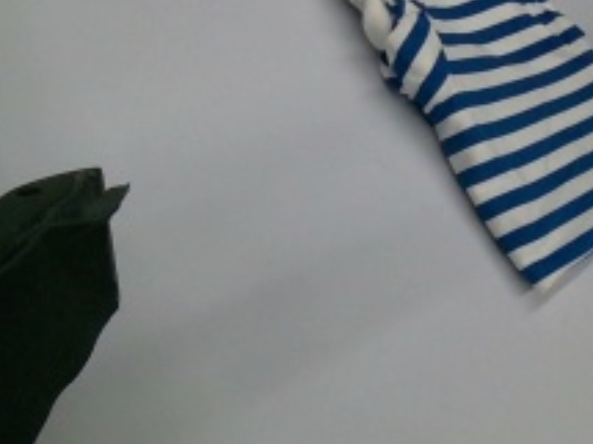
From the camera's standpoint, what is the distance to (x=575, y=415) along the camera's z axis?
0.27 meters

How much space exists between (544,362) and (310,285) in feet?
0.39

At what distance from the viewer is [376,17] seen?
300 millimetres

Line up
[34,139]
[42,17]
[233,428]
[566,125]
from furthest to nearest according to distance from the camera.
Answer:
[566,125], [42,17], [34,139], [233,428]

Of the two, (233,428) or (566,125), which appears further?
(566,125)

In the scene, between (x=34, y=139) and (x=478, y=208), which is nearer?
(x=34, y=139)

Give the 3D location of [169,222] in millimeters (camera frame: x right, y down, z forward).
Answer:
(-51, 0, 256)

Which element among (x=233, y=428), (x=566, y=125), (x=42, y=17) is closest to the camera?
(x=233, y=428)

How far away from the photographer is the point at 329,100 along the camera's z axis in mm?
302

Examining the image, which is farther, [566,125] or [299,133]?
[566,125]

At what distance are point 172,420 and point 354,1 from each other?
22.3cm

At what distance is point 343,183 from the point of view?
284mm

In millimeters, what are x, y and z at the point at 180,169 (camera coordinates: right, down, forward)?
(-49, -23, 267)

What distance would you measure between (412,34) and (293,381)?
6.84 inches

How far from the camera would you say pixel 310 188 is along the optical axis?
27.8cm

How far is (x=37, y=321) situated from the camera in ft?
0.25

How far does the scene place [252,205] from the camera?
0.27 m

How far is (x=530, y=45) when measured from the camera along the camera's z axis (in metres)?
0.34

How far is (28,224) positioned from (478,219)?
0.828ft

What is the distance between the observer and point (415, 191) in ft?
0.96

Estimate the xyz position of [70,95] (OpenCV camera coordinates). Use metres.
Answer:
(-0.096, -0.055, 0.267)

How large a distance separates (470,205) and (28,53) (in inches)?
8.50

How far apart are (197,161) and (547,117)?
19.3 centimetres
